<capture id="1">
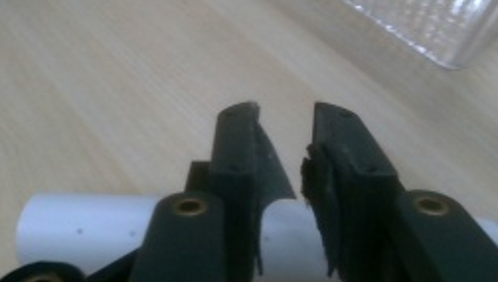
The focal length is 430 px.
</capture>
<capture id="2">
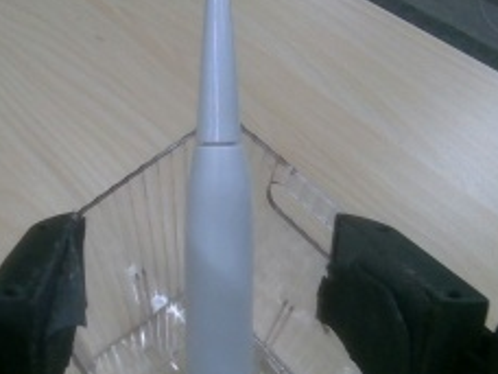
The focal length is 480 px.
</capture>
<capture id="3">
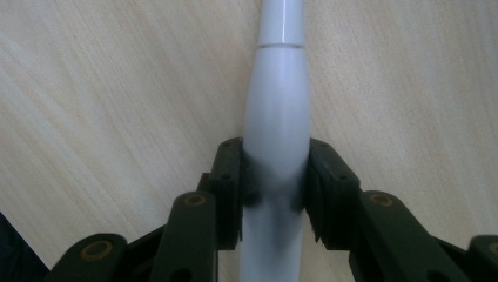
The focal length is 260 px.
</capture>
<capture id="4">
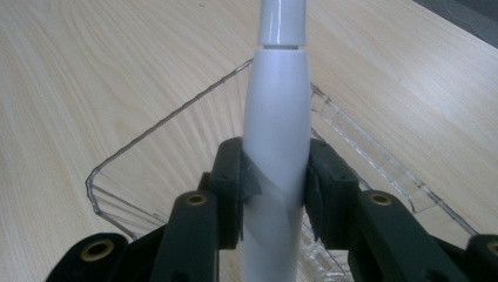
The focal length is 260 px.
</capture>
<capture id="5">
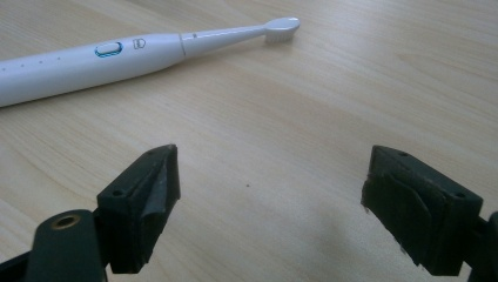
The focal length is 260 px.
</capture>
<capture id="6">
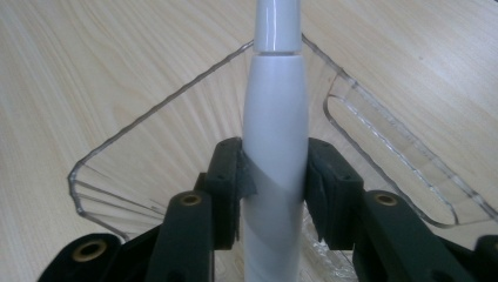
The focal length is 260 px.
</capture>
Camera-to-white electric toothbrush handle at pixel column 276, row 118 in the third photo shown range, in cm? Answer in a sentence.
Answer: The white electric toothbrush handle at pixel column 276, row 118 in the third photo shown sits about 8.1 centimeters away.
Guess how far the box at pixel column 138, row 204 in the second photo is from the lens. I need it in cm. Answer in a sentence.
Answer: I'd estimate 16.9 centimeters.
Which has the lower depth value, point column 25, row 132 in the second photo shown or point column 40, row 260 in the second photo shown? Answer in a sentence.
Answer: Point column 40, row 260 in the second photo shown is in front.
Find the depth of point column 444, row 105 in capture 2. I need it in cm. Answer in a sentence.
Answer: Its depth is about 36.6 centimeters.
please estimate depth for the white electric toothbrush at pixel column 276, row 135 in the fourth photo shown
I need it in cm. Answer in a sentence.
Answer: I'd estimate 8.4 centimeters.
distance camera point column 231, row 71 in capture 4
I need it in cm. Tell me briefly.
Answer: Somewhere near 25.7 centimeters.
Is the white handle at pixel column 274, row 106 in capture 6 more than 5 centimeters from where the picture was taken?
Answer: Yes
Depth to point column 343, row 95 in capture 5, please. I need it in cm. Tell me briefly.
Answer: Around 16.5 centimeters.
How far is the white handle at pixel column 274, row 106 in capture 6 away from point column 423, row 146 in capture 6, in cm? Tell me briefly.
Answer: Around 16.6 centimeters, point to point.
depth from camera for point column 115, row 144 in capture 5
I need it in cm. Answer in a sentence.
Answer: The camera is 15.0 centimeters from point column 115, row 144 in capture 5.
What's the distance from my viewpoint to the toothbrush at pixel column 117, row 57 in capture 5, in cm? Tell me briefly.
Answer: 15.8 centimeters from the camera.
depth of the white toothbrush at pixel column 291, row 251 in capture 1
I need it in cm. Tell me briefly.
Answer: Roughly 11.3 centimeters.
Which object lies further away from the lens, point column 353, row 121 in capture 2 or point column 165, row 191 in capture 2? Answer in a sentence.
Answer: Point column 353, row 121 in capture 2 is farther.
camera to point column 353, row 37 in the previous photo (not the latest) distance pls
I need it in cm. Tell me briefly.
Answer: Estimated at 19.1 centimeters.
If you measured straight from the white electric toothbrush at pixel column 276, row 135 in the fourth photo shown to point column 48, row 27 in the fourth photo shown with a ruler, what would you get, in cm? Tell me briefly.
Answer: Close to 34.3 centimeters.
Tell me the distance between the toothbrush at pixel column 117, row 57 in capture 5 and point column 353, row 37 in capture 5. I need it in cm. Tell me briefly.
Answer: 16.7 centimeters or so.
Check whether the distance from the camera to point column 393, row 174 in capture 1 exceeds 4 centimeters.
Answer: Yes
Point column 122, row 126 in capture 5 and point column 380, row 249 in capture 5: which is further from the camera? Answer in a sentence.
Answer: It would be point column 122, row 126 in capture 5.
